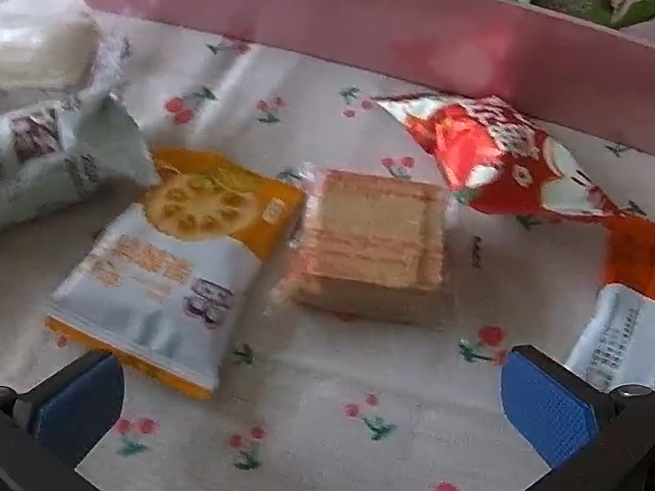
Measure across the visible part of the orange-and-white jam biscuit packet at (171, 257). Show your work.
True size: about 4.3 cm
Edge pixels: (108, 228), (247, 293)
Size in the image = sqrt((247 - 108)^2 + (293 - 228)^2) = 153 px
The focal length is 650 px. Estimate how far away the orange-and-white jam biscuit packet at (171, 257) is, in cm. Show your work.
Depth = focal length * true size / size in the image = 650 * 4.3 / 153 = 18.3 cm
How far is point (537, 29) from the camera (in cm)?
19.0
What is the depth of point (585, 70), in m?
0.194
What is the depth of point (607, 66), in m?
0.190
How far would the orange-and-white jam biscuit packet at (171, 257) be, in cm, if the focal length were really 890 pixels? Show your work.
Depth = focal length * true size / size in the image = 890 * 4.3 / 153 = 25.0 cm
